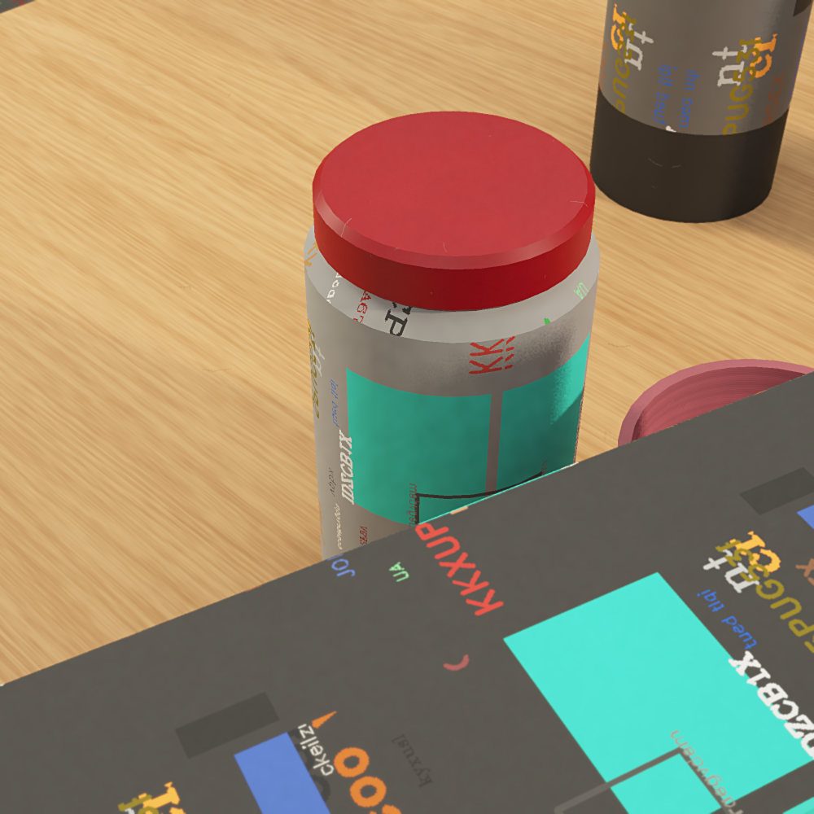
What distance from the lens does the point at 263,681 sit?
0.165 meters

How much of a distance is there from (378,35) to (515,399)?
1.260ft

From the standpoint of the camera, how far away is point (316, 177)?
12.08 inches

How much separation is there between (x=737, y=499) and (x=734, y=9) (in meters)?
0.322

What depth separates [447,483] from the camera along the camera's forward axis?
0.321 meters

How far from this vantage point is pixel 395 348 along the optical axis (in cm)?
29.6

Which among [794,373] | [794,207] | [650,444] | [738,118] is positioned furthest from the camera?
[794,207]

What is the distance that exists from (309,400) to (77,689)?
28.4 cm

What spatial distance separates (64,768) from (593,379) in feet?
1.051

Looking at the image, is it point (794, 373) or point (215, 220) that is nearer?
point (794, 373)

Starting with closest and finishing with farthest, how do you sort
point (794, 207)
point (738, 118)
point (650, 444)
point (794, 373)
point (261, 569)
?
1. point (650, 444)
2. point (794, 373)
3. point (261, 569)
4. point (738, 118)
5. point (794, 207)

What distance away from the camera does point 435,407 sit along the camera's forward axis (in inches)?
12.00

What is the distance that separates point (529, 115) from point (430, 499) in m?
0.306

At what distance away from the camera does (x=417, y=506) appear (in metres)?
0.328

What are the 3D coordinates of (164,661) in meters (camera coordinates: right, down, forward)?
(-0.031, 0.032, 0.167)

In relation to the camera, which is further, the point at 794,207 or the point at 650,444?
the point at 794,207

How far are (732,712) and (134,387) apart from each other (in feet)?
1.053

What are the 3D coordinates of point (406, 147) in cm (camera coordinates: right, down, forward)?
(0.0, -6.2, 31.4)

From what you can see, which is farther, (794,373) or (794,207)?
(794,207)

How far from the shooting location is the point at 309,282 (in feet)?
1.016

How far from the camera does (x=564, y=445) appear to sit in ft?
1.097

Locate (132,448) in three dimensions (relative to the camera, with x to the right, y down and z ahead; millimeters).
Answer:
(-89, 13, 428)

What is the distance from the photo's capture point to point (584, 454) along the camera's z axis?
42.6 cm
